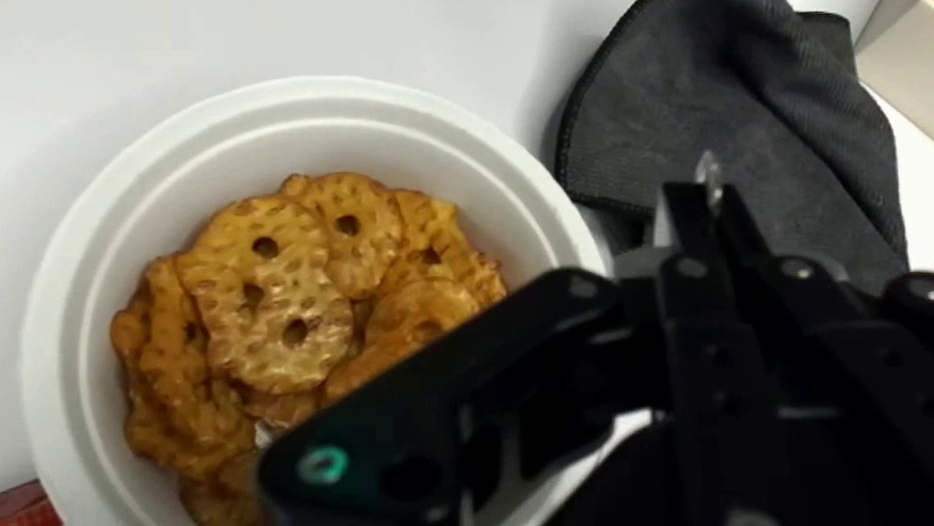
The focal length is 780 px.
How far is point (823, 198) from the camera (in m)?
0.33
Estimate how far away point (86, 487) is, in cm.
16.8
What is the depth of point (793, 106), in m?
0.34
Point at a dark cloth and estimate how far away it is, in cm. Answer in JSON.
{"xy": [720, 73], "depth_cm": 36.0}
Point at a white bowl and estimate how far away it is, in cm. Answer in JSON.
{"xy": [307, 124], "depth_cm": 24.2}
